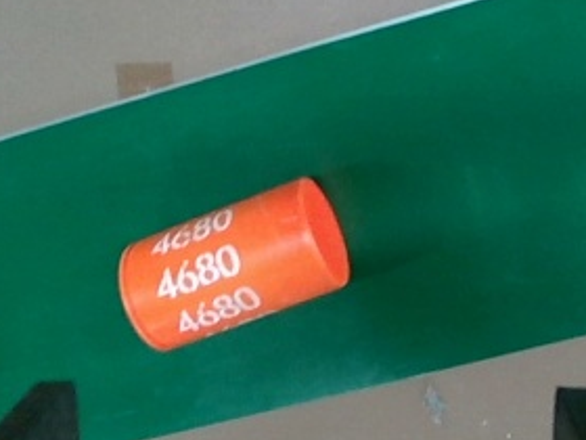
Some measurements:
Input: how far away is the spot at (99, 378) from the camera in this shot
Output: roughly 38 centimetres
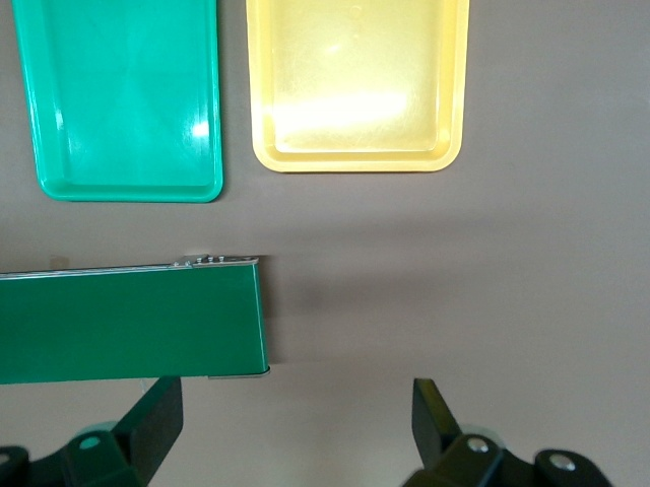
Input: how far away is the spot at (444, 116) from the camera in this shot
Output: roughly 50 centimetres
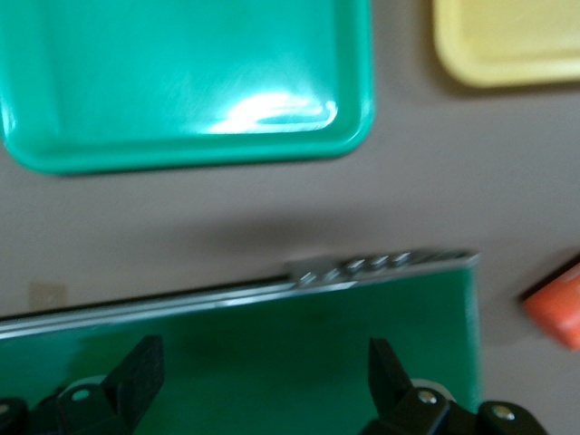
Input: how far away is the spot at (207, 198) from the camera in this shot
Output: roughly 27 centimetres
